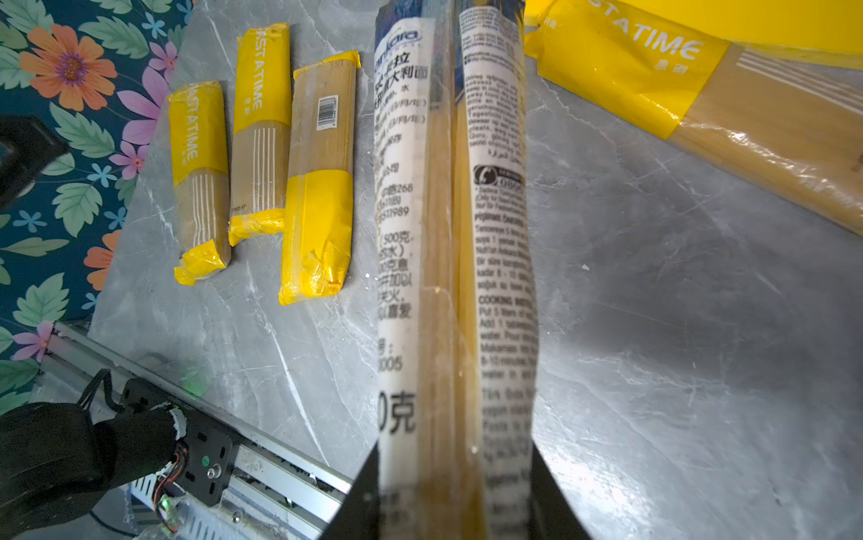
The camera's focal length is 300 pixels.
If the wrist turned the camera away from the yellow-ended bag at column 196, row 104, would it be turning right or left? Answer: right
To fix the centring error on the yellow-ended bag at column 196, row 104, should the camera be rotated left or right? Answer: left
